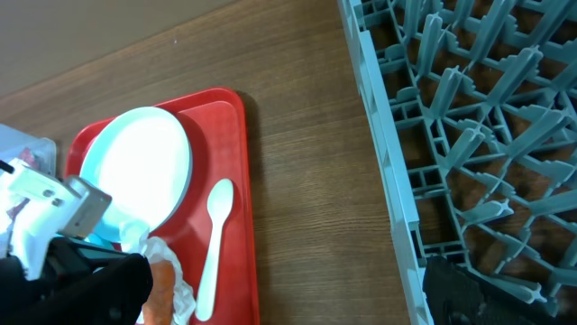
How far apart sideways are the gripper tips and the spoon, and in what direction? Left by 3.0 inches
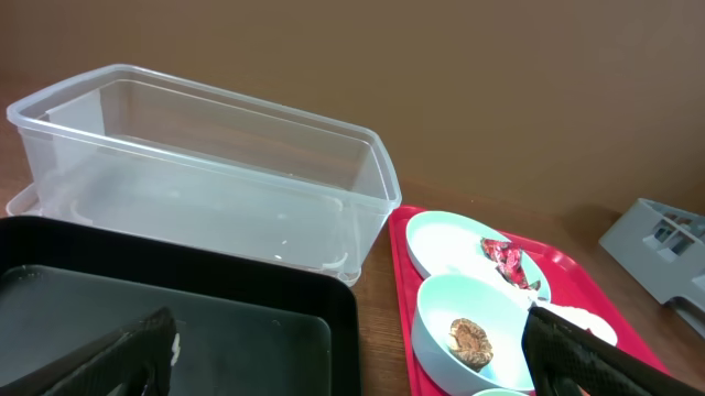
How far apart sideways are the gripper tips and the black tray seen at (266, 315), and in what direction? Left by 2.8 inches
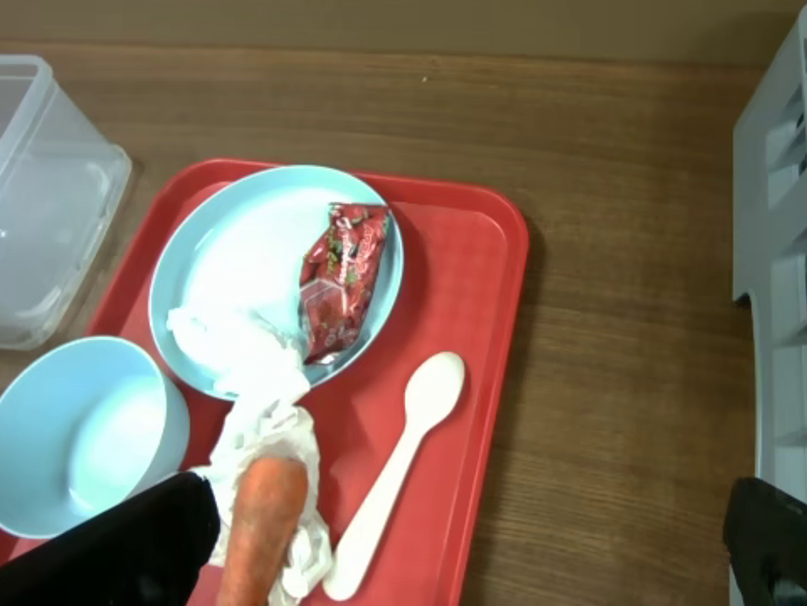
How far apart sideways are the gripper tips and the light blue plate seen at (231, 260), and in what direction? Left by 7.0 inches
